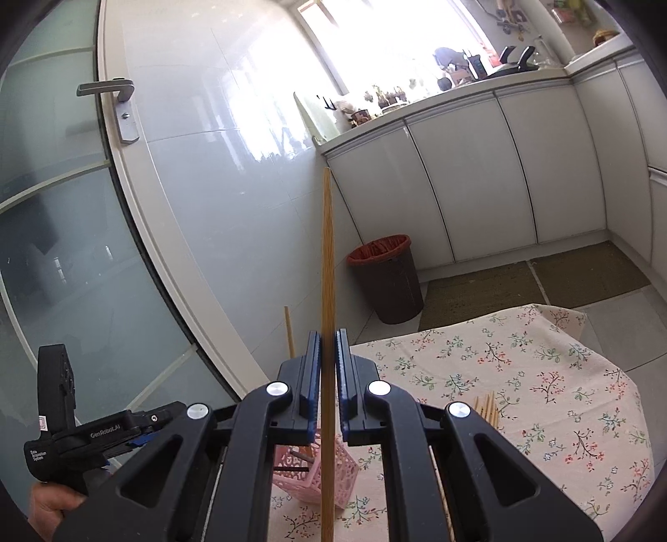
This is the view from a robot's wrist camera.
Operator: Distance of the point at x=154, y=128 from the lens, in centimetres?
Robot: About 45.5 centimetres.
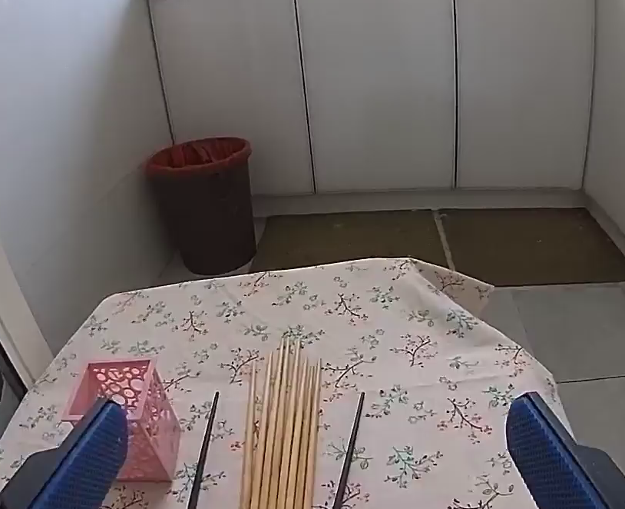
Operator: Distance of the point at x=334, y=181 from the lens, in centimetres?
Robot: About 134.3 centimetres.
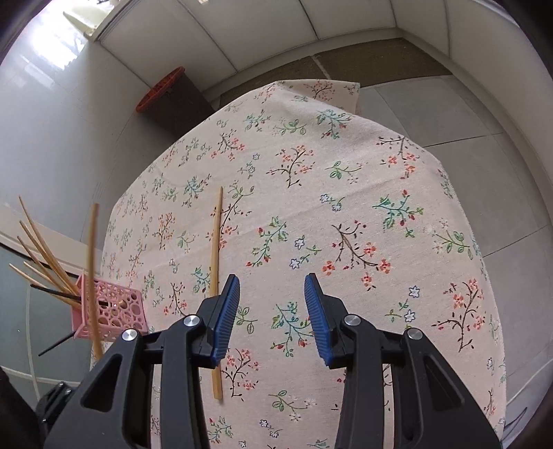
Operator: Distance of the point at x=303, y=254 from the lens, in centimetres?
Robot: About 18.0 centimetres.
